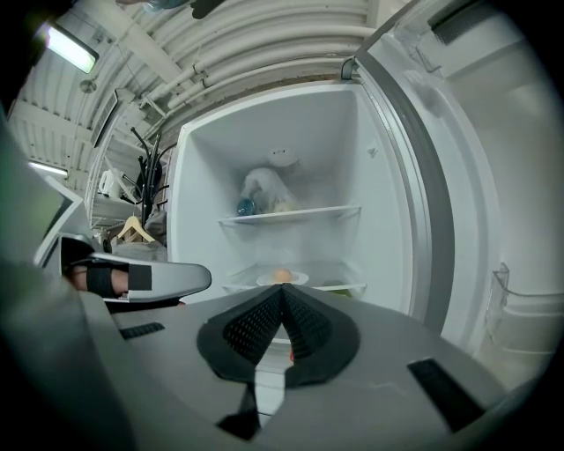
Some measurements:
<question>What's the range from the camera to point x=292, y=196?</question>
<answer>534 millimetres</answer>
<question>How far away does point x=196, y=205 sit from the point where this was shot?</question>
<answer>307 millimetres</answer>
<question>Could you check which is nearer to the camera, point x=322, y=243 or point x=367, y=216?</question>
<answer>point x=367, y=216</answer>
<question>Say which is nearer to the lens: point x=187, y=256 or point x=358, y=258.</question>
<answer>point x=187, y=256</answer>
